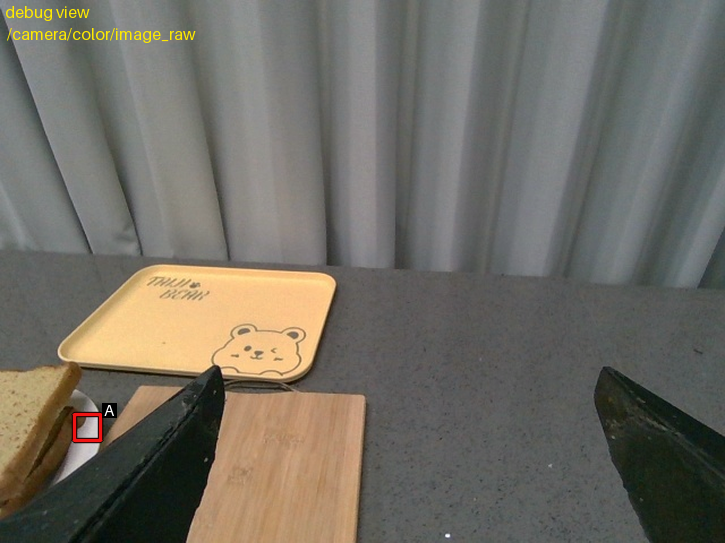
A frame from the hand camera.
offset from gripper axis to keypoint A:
Left 26.3 centimetres; down 25.8 centimetres
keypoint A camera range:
41.3 centimetres
